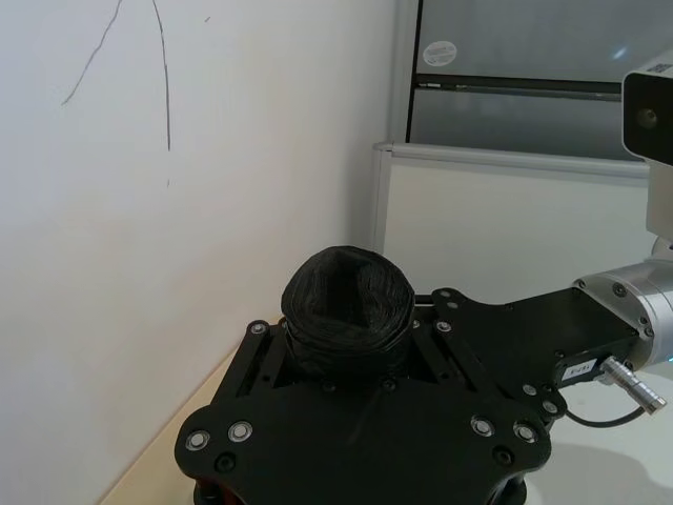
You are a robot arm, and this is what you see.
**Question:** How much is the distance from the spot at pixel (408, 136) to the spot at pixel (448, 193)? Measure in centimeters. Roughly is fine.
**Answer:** roughly 26 cm

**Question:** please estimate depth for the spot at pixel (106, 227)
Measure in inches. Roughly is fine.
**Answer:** It's 10 in away.

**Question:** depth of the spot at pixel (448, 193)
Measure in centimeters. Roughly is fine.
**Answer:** Close to 71 cm.

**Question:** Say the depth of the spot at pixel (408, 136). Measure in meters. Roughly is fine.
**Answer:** Approximately 0.91 m.

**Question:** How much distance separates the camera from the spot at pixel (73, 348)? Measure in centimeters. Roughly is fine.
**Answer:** Somewhere near 24 cm.

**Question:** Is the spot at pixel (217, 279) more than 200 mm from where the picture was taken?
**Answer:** Yep.

